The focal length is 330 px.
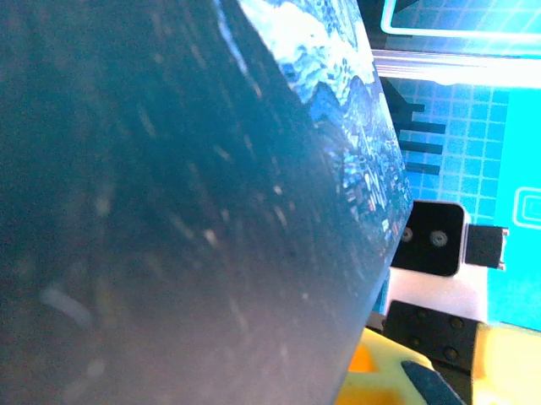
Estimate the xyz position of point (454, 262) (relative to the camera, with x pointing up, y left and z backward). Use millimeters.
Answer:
(-33, -99, -177)

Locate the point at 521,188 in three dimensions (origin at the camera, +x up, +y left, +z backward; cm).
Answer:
(2.6, -47.5, -61.7)

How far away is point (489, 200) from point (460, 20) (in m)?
0.330

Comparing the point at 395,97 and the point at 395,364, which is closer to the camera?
the point at 395,364

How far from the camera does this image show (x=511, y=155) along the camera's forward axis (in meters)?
0.628

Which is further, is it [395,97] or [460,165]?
[395,97]

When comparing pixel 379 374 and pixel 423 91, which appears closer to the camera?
pixel 379 374

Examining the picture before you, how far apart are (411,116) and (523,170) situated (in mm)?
231

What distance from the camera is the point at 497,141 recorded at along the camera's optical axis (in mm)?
637

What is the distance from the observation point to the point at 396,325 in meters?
0.173

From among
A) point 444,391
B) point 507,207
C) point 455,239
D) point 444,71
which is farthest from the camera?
point 444,71

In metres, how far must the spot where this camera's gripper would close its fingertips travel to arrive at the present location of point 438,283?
0.125

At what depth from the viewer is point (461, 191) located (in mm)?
639

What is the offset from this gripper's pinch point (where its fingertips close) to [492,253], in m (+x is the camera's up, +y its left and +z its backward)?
(0.007, -0.114, -0.077)

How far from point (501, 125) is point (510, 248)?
9.45 inches

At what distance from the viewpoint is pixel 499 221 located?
61.8cm

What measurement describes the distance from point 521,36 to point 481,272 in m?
0.604

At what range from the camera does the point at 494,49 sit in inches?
23.88

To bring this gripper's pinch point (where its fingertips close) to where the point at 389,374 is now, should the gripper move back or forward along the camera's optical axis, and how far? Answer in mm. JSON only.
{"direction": "back", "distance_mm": 35}

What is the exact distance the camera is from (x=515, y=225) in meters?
0.611

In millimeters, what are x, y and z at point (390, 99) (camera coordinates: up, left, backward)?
(216, -252, -691)

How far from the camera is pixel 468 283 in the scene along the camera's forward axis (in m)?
0.172

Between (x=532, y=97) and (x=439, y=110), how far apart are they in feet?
0.555

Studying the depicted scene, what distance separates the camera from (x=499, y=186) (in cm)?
62.6

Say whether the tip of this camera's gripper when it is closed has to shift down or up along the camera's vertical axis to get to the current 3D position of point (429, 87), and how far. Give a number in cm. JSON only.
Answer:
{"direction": "up", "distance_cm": 27.3}

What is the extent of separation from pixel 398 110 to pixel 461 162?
164 mm

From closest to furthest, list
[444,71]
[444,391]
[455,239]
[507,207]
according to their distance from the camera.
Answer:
[444,391]
[455,239]
[507,207]
[444,71]
